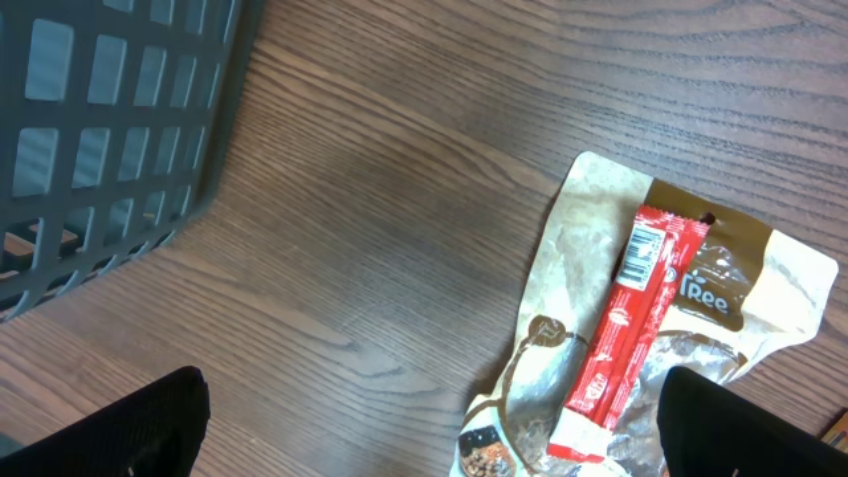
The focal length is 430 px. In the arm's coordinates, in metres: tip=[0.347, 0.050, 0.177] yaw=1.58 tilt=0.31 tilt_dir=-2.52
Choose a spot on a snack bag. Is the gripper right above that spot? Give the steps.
Snack bag: at (746, 309)
Spot straight below the gripper: (477, 236)
Gap right in the picture ≈ 0.147 m
Gap up in the picture ≈ -0.027 m
Picture right, in the arm's axes = (cos(yaw), sin(yaw)) = (cos(1.58), sin(1.58)) = (-0.009, 1.000)
Picture up, in the arm's axes = (-sin(yaw), cos(yaw)) = (-1.000, -0.009)
Move = gap right · picture right + gap up · picture up = 0.147 · (-0.009, 1.000) + (-0.027) · (-1.000, -0.009) = (0.026, 0.147) m
Target = tip + move = (0.347, 0.050) + (0.026, 0.147) = (0.373, 0.197) m
Length of the move = √(0.026² + 0.147²) = 0.149 m
Lined up (within 0.02 m)? 0.149 ≥ 0.02, so no
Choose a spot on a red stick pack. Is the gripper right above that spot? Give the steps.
Red stick pack: at (667, 236)
Spot straight below the gripper: (477, 236)
Gap right in the picture ≈ 0.098 m
Gap up in the picture ≈ 0.013 m
Picture right, in the arm's axes = (cos(yaw), sin(yaw)) = (cos(1.58), sin(1.58)) = (-0.009, 1.000)
Picture up, in the arm's axes = (-sin(yaw), cos(yaw)) = (-1.000, -0.009)
Move = gap right · picture right + gap up · picture up = 0.098 · (-0.009, 1.000) + 0.013 · (-1.000, -0.009) = (-0.014, 0.098) m
Target = tip + move = (0.347, 0.050) + (-0.014, 0.098) = (0.333, 0.148) m
Length of the move = √((-0.014)² + 0.098²) = 0.099 m
Lined up (within 0.02 m)? 0.099 ≥ 0.02, so no
